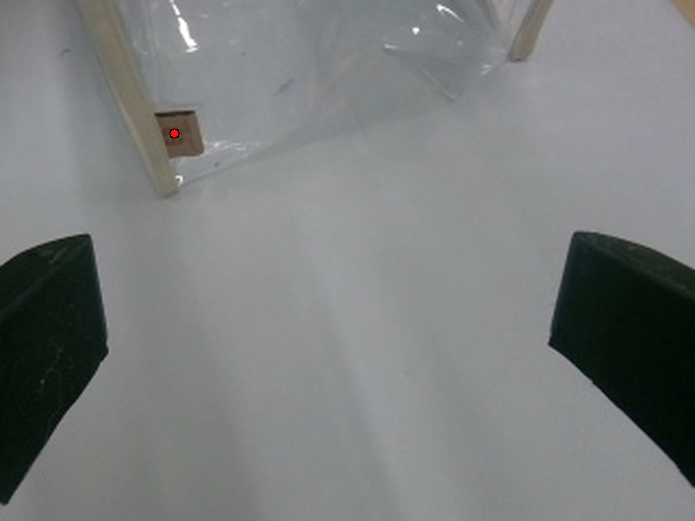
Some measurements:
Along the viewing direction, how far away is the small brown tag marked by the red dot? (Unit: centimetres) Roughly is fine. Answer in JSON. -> {"estimate_cm": 22}
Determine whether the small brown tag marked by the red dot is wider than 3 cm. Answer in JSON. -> {"estimate": false}
